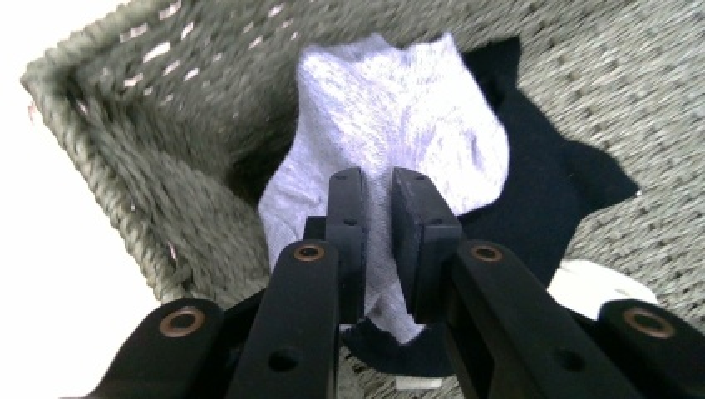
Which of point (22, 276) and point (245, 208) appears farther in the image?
point (22, 276)

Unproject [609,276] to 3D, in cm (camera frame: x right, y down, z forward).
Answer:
(13.8, 4.1, 19.3)

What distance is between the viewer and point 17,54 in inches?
8.08

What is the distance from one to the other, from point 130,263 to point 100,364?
0.063m

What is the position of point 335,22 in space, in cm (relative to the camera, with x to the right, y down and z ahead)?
(-0.7, -6.7, 13.6)

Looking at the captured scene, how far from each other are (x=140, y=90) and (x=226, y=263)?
0.198 feet

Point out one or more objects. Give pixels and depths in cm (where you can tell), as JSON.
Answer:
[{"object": "black garment", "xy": [532, 206], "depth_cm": 17.7}, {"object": "light grey sock", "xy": [399, 132]}]

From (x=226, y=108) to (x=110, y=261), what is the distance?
0.413 feet

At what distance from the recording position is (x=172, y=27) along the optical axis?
0.094m

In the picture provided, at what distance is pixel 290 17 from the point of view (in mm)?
119

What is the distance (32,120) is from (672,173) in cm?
36.0

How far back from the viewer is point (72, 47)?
84mm

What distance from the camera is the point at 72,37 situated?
84 millimetres

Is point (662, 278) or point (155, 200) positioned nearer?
point (155, 200)

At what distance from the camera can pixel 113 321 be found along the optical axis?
20.8cm

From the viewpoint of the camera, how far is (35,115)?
0.206 m

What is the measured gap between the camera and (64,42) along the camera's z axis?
8.4 centimetres

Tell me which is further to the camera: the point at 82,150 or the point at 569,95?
the point at 569,95
